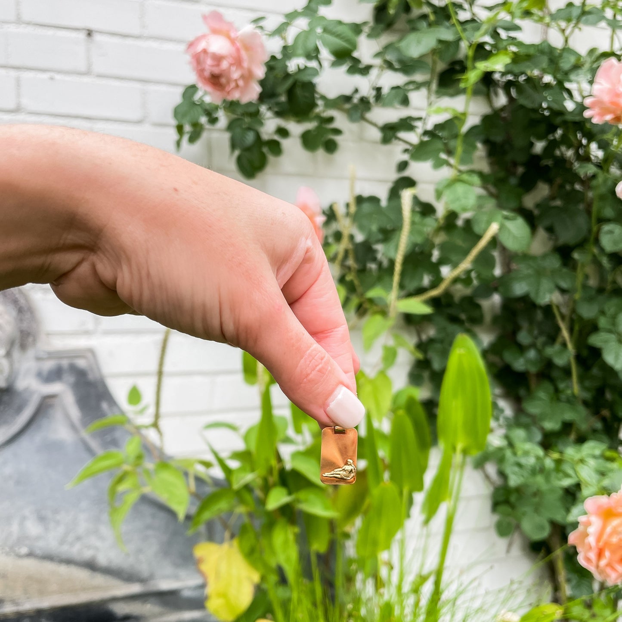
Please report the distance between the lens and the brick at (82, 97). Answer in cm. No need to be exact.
117 centimetres
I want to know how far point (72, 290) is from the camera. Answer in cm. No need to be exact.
65 centimetres
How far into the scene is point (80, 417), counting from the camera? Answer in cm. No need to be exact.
117 centimetres
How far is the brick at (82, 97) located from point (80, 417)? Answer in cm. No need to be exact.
49 centimetres
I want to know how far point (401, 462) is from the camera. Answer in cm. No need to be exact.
102 centimetres
